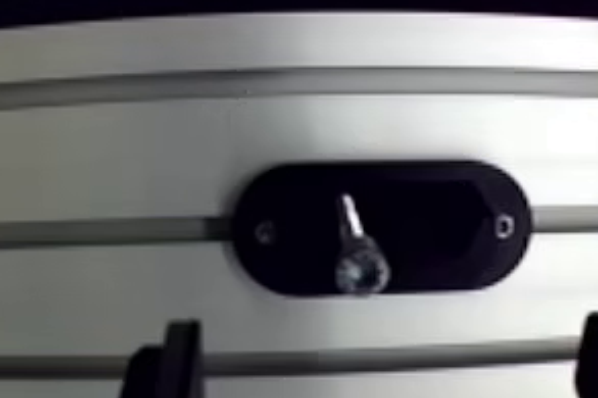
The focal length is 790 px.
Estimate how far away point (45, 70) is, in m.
0.26
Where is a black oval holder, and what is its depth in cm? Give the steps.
Position in the image: (447, 227)
Edges: (228, 232), (531, 222)
Span in the image = √((531 - 228)² + (232 - 222)²) = 303 px
True span ≈ 10.6 cm
Distance = focal length × true span / span in the image = 790 × 10.6 / 303 = 27.6 cm
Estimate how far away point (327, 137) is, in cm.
26.7
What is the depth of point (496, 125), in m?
0.27
